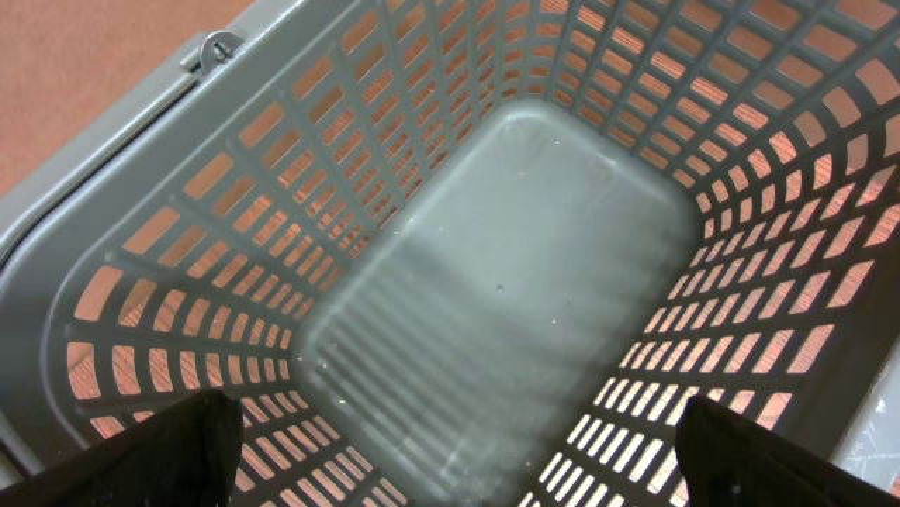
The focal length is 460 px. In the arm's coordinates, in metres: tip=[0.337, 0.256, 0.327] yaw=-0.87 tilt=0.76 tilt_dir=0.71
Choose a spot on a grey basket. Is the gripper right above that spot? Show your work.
Grey basket: pixel (253, 268)
Spot straight below the gripper: (453, 404)
Offset right in the picture ≈ -0.126 m
Offset up in the picture ≈ 0.082 m
Picture right, in the arm's axes = (cos(yaw), sin(yaw)) = (cos(-0.87), sin(-0.87)) = (0.645, -0.764)
Picture up, in the arm's axes = (-sin(yaw), cos(yaw)) = (0.764, 0.645)
Move = offset right × picture right + offset up × picture up = -0.126 × (0.645, -0.764) + 0.082 × (0.764, 0.645) = (-0.019, 0.149) m
New position = tip + move = (0.337, 0.256) + (-0.019, 0.149) = (0.318, 0.405) m
Length of the move = √((-0.019)² + 0.149²) = 0.150 m
Lined up (within 0.02 m)? 0.150 ≥ 0.02, so no
